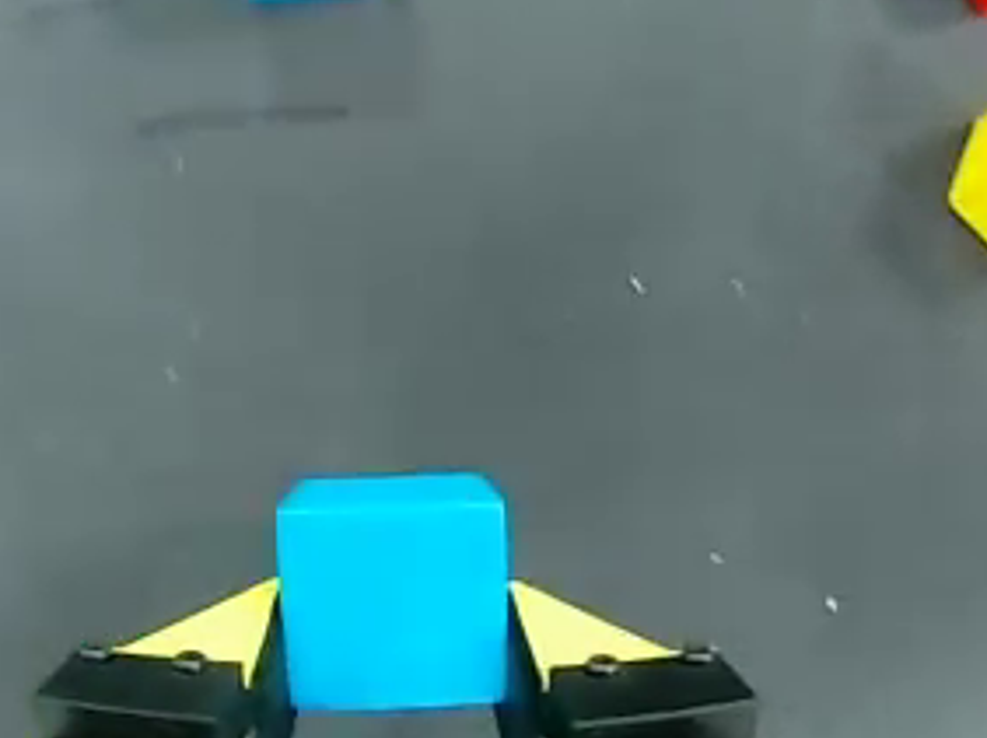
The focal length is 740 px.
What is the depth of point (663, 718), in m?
0.067
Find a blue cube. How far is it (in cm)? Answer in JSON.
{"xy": [386, 561], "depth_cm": 9.2}
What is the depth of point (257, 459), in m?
0.152
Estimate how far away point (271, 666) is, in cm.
8.8
